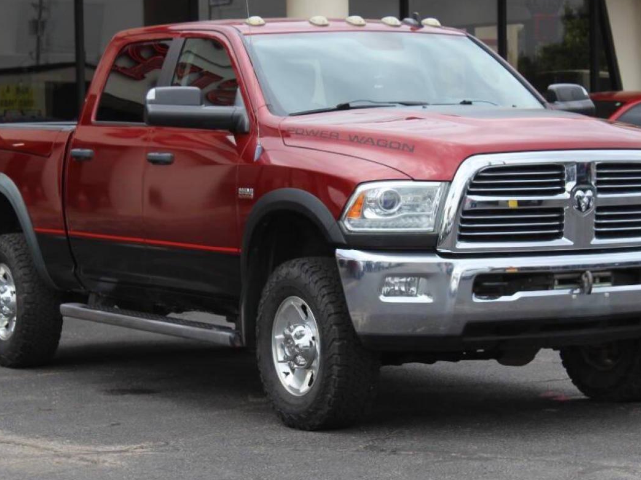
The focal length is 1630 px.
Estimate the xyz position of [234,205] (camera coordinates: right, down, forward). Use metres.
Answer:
(-0.43, -0.17, 8.16)

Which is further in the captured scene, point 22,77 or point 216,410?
point 22,77

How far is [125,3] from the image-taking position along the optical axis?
19092 mm

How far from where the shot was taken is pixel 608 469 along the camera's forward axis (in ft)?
21.8

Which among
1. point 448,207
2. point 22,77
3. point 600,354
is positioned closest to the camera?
point 448,207

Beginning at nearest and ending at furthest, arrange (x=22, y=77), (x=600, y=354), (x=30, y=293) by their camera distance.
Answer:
(x=600, y=354)
(x=30, y=293)
(x=22, y=77)

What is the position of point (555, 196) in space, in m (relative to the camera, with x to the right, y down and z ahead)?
(1.06, -0.20, 7.35)

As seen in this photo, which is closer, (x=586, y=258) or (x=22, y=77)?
(x=586, y=258)

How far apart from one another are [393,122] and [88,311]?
8.32ft

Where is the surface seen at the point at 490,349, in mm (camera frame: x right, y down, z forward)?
(787, 509, 7586)

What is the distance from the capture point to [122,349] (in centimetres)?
1130

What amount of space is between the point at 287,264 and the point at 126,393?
6.00ft

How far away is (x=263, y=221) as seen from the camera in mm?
7898

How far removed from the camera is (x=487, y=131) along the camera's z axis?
750 cm

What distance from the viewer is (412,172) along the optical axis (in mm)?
7239

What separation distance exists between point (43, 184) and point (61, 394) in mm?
1418

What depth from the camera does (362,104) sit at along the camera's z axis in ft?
27.7

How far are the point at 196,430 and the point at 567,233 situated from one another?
6.50 feet

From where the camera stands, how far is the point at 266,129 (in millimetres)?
8106

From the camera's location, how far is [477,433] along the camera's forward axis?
756 centimetres

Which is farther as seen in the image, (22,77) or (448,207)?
(22,77)

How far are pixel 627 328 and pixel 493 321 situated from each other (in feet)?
2.62

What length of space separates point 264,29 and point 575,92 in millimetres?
1823
